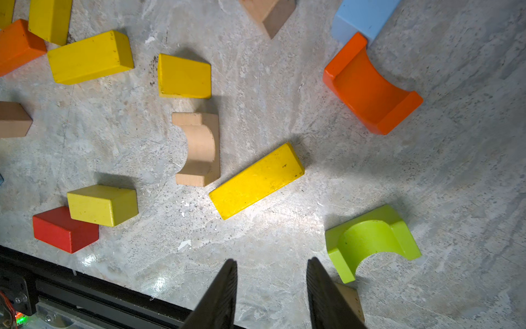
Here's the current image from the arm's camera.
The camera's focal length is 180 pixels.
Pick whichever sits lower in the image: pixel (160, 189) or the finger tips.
The finger tips
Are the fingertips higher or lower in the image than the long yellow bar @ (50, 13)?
Lower
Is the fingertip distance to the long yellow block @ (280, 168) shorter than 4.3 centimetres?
Nope
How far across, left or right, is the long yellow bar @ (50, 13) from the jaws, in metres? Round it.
Left by 0.22 metres
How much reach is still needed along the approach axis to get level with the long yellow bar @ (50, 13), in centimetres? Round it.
16 centimetres
